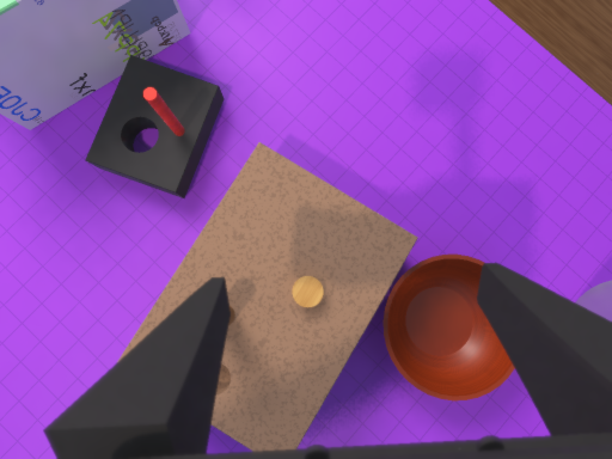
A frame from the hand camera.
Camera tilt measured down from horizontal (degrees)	83 degrees
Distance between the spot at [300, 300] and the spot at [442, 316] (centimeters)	12.3 cm
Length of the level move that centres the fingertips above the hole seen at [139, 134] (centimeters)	16.8 cm
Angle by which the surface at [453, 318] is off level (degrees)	0 degrees
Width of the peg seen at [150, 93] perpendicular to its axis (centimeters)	0.8 cm
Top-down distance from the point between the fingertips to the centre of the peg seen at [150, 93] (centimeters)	15.0 cm
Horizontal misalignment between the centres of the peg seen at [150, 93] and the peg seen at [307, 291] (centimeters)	14.4 cm
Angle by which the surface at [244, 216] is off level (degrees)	0 degrees
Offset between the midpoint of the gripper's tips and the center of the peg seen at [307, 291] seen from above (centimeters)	1.5 cm
